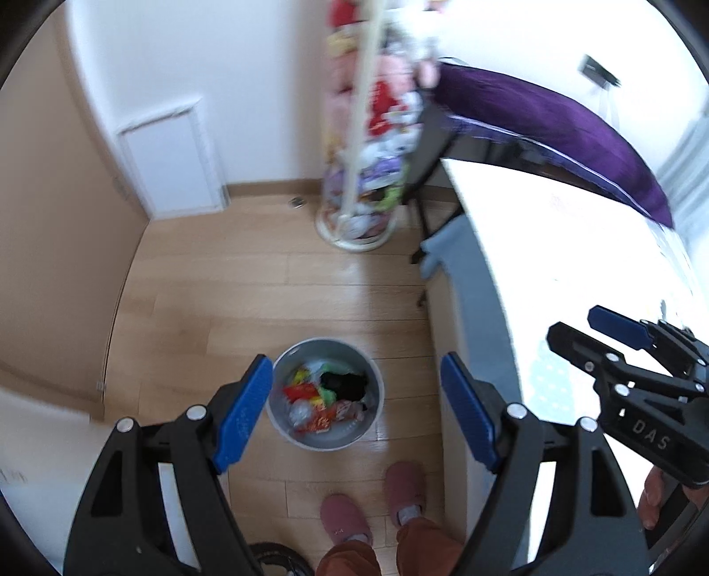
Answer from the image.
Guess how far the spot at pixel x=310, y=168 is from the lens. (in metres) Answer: 0.972 m.
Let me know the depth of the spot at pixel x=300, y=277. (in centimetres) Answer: 89.6 cm.
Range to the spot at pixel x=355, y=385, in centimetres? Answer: 68.4 cm.
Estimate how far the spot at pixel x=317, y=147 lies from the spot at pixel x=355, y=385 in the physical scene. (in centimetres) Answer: 80.2 cm.
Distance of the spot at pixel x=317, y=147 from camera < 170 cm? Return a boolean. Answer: True
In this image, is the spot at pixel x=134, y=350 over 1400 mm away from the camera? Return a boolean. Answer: False
